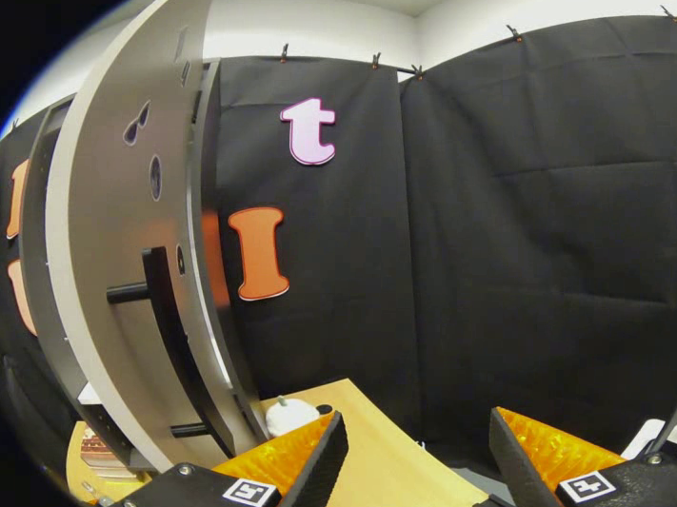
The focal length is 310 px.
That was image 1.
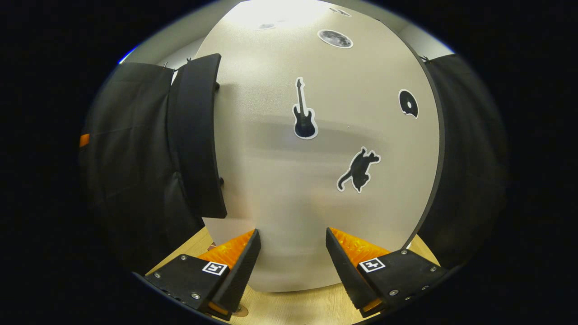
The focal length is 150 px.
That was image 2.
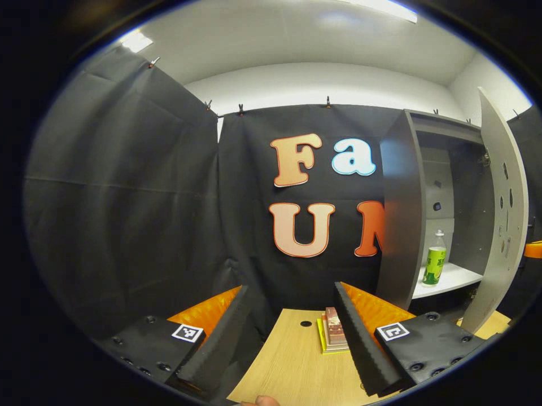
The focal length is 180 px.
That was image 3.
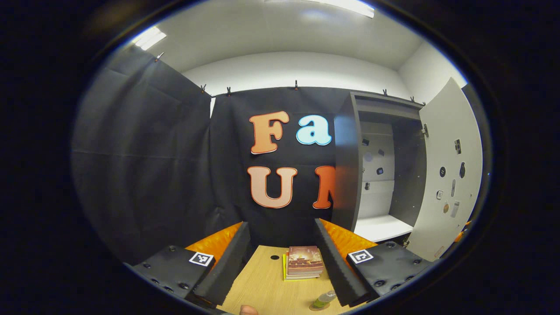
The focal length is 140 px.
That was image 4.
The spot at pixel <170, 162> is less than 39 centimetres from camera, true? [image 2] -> No
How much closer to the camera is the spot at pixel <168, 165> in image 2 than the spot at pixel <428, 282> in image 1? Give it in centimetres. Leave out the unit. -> 39.8
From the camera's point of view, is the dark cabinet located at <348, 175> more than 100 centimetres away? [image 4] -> No
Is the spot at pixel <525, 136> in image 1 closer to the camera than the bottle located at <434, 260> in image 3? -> No
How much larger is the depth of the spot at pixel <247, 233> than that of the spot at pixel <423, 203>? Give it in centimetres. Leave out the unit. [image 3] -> 64.8
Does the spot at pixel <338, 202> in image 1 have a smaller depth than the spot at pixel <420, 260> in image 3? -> No
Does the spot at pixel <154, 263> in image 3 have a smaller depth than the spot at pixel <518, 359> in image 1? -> Yes
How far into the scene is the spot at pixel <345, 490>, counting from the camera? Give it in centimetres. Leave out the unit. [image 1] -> 49.7
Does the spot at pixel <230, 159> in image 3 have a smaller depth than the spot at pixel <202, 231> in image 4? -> No
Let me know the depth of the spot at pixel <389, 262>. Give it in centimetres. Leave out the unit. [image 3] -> 57.1
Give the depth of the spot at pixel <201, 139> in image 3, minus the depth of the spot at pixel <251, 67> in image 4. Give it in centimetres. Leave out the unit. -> -38.2
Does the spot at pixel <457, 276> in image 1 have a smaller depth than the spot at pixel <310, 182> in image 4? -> No
